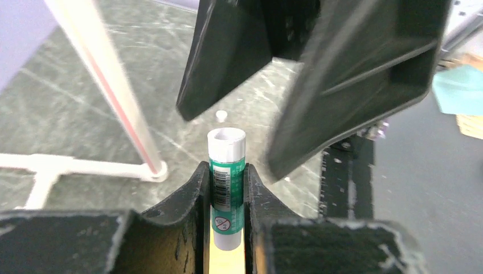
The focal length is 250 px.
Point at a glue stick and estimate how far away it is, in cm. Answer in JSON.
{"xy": [225, 137], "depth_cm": 12.2}
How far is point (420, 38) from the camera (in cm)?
9.8
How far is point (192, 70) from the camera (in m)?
0.13
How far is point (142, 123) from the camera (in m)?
0.29
